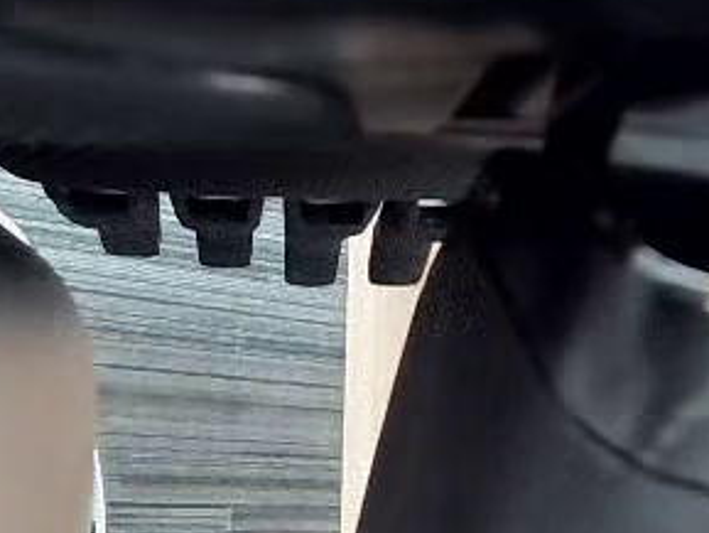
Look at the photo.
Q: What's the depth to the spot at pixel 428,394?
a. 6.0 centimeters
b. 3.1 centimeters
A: a
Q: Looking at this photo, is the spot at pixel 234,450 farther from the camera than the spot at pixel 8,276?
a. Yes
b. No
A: a
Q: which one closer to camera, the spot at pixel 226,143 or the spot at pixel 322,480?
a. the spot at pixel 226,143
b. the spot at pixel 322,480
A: a
